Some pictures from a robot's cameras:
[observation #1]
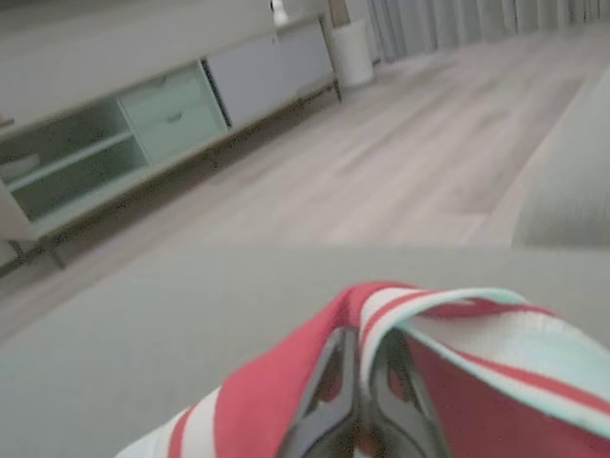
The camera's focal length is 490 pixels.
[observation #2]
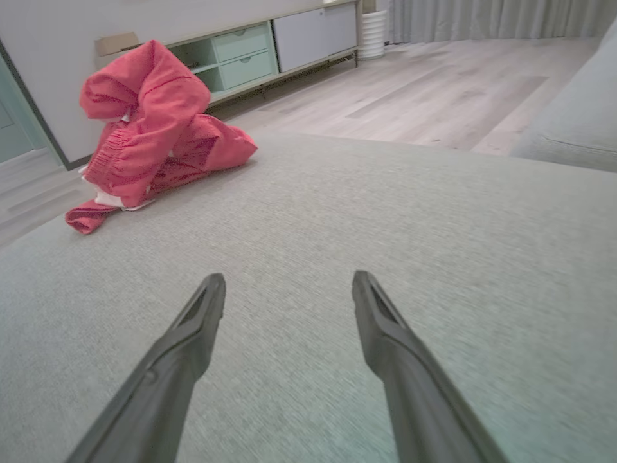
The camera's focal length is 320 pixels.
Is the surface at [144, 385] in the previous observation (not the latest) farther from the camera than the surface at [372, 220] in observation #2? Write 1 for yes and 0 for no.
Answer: 1
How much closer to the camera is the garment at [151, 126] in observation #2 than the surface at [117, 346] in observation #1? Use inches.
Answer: 2.9 inches
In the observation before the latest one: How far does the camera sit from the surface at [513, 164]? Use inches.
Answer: approximately 55.5 inches
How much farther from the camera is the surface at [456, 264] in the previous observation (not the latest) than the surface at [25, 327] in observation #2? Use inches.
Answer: 4.1 inches
